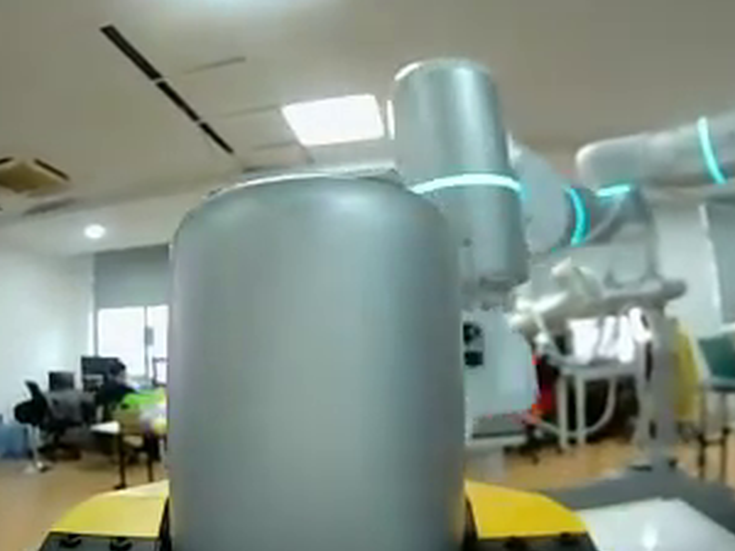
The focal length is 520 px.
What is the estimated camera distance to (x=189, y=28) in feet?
7.436

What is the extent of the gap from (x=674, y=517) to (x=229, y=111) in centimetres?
326.4

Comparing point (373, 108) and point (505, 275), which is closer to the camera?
point (505, 275)

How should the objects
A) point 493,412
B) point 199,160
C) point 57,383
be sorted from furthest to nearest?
point 57,383 → point 199,160 → point 493,412

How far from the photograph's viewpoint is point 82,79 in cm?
248.8

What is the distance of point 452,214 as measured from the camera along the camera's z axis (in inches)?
14.71

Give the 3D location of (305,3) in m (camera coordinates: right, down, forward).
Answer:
(-0.280, -1.297, 2.222)

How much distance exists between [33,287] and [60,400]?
1.355 metres

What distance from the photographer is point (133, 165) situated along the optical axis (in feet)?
12.363

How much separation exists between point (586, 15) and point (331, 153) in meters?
2.257

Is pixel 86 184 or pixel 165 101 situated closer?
pixel 165 101

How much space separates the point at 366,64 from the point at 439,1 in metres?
0.676

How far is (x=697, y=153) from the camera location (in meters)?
0.648

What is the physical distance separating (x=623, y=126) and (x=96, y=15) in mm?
3714

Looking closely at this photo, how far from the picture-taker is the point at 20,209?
4217 mm

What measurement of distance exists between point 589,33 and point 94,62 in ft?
9.035

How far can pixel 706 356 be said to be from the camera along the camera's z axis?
220.2 centimetres

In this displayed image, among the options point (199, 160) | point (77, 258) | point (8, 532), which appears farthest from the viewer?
point (77, 258)

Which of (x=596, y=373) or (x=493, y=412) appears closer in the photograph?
(x=493, y=412)

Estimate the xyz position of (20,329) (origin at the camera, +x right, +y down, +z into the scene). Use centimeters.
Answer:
(-373.9, 60.9, 471.3)

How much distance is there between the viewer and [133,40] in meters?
2.265

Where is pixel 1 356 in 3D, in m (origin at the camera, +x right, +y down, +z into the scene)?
(-3.797, 0.874, 4.400)

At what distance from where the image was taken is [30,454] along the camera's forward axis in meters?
4.429
